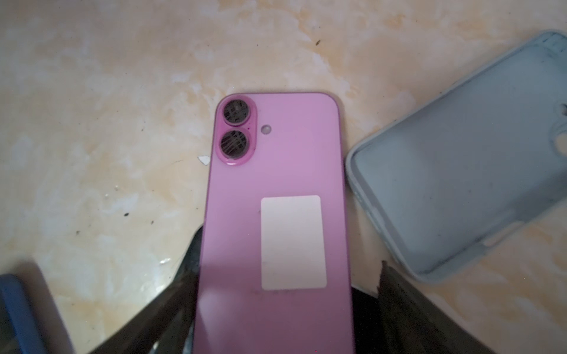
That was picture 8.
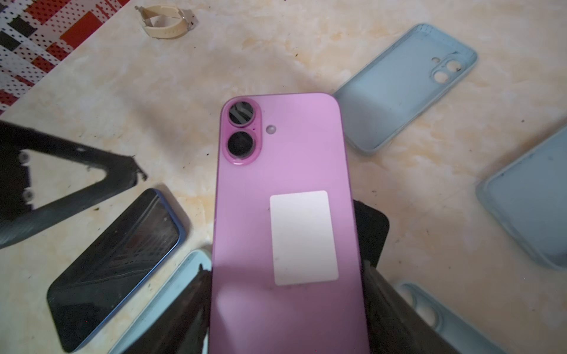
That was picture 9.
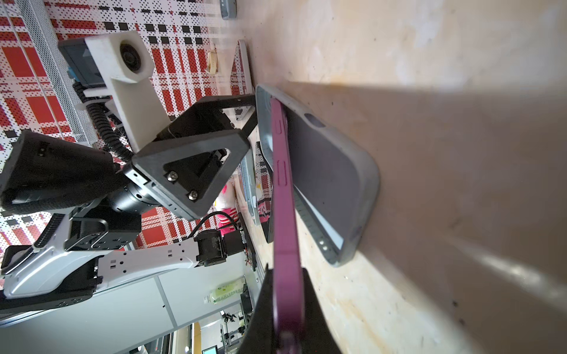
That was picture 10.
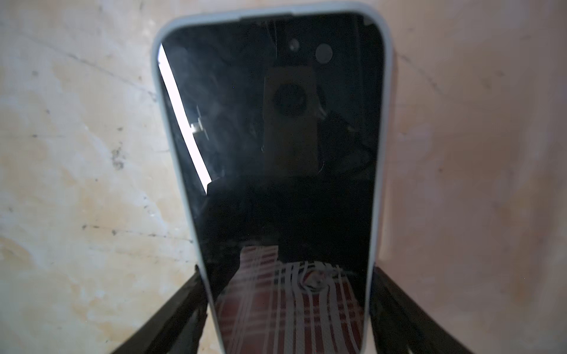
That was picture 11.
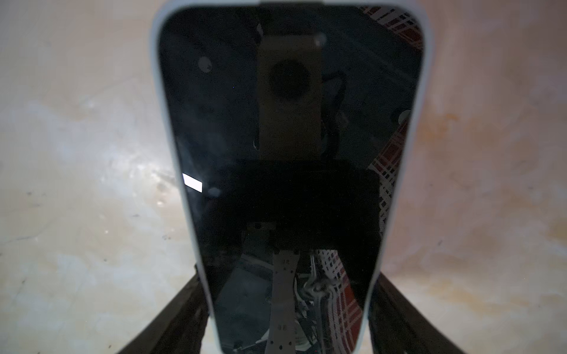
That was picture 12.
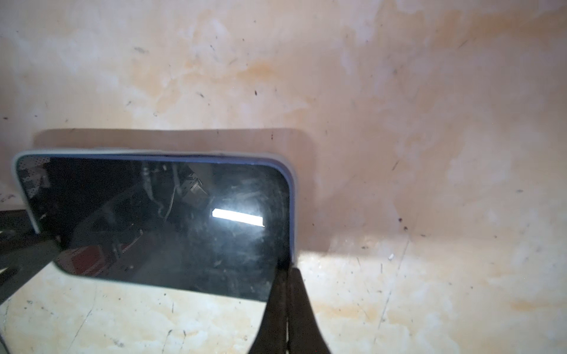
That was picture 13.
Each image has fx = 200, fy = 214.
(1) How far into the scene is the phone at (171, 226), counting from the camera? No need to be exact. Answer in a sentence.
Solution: In camera coordinates, the phone at (171, 226) has a depth of 102 mm.
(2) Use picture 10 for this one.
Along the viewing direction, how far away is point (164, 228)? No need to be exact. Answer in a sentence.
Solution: The distance from the camera to point (164, 228) is 821 mm.
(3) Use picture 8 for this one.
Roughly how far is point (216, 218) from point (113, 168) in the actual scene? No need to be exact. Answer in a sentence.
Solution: From point (216, 218) to point (113, 168) it is 79 mm.
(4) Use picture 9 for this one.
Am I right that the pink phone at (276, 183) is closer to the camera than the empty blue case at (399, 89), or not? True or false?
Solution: True
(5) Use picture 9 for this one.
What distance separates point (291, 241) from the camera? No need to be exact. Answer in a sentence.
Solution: Point (291, 241) lies at roughly 96 mm from the camera.
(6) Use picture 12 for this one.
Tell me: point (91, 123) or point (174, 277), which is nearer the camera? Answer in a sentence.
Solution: Between point (174, 277) and point (91, 123), the nearer to the camera turns out to be point (91, 123).
